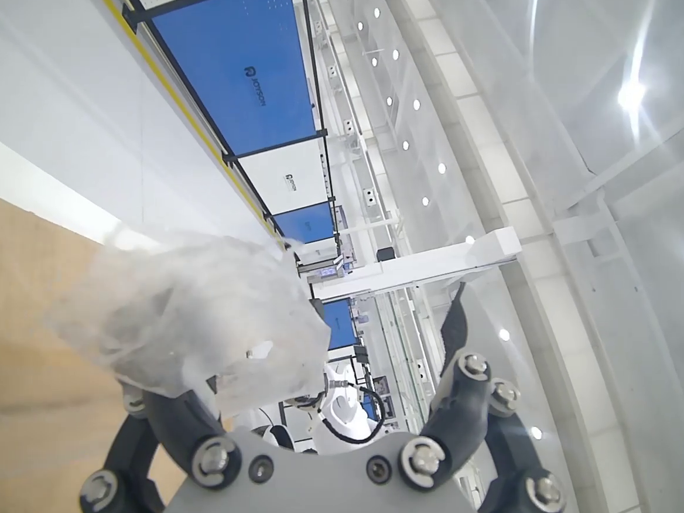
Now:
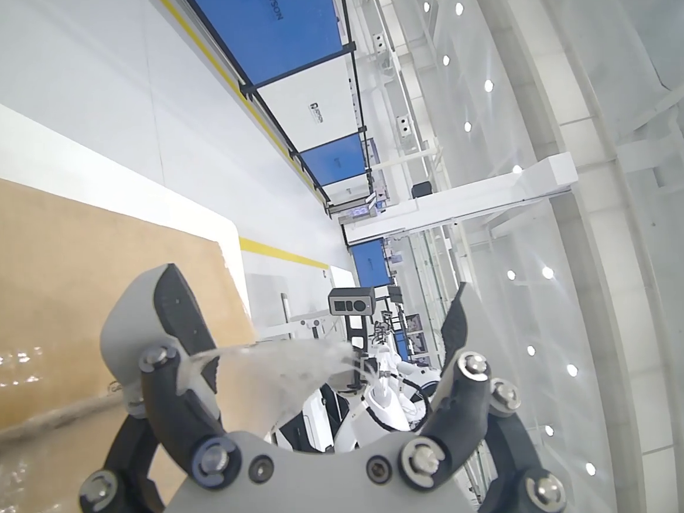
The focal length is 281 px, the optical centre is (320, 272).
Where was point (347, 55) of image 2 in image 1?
[320, 138]
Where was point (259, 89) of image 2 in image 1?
[240, 159]
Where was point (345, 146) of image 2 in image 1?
[316, 212]
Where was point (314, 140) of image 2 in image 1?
[287, 206]
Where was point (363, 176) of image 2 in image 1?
[332, 239]
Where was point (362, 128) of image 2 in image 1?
[331, 198]
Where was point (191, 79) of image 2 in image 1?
[179, 146]
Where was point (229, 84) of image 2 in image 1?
[213, 153]
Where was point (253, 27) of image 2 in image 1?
[240, 109]
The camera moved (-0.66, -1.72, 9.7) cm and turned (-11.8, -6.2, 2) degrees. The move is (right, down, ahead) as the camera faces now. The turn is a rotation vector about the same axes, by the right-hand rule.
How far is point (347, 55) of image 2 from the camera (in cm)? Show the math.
Same point in image 1: (320, 138)
Lens distortion: too large to triangulate
Estimated depth: about 253.9 cm
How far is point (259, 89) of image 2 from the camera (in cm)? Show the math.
Same point in image 1: (240, 159)
Lens distortion: small
With the camera's turn undone = (240, 159) rotated by (11.8, 6.2, -2) degrees = (260, 92)
Shift in y = 92 - 89 = 3 px, too small to triangulate
Estimated depth: about 271.5 cm
